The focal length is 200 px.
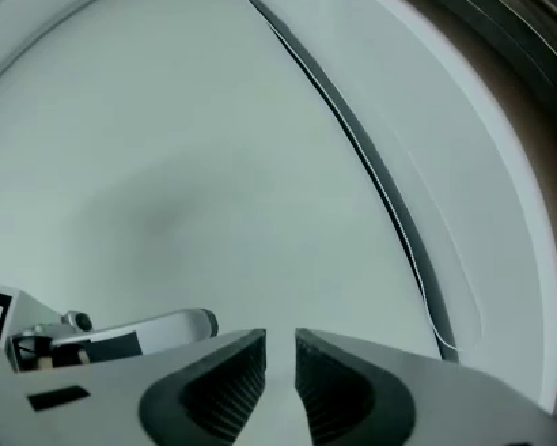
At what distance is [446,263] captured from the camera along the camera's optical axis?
36.7 centimetres

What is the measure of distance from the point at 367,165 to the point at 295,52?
401 mm

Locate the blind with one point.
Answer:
(167,158)

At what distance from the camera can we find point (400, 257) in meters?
0.445

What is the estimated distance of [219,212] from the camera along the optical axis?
1.388 ft

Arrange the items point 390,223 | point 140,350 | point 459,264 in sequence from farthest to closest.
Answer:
point 390,223, point 459,264, point 140,350

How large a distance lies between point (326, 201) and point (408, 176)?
0.610 ft

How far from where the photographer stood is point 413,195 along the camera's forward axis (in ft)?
1.305

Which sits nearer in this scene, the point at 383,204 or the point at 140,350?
the point at 140,350

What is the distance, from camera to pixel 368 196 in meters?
0.463

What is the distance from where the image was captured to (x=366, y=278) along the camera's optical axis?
0.431 m

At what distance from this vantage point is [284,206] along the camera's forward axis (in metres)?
0.441

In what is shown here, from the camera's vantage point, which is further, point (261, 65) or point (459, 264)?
point (261, 65)

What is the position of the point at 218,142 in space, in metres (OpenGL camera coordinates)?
(-0.140, 0.189, -0.451)

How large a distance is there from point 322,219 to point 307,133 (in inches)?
8.37

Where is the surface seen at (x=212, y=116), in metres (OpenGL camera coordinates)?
(-0.160, 0.263, -0.461)

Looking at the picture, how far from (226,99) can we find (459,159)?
0.518m

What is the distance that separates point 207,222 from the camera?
0.416 metres
